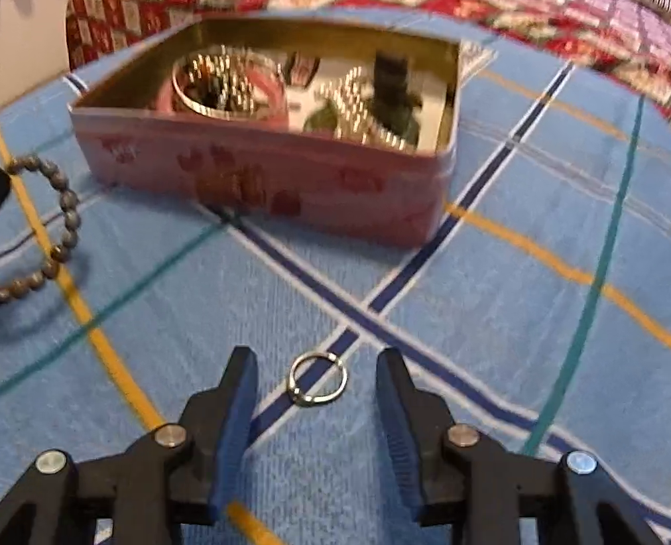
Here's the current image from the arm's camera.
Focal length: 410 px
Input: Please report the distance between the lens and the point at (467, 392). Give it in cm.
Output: about 13.0 cm
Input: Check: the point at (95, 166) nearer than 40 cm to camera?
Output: yes
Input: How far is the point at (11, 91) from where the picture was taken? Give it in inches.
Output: about 51.6 in
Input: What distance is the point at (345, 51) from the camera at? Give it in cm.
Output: about 25.7 cm
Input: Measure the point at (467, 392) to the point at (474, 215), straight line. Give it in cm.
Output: about 9.0 cm
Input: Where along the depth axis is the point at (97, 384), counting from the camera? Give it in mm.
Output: about 129 mm
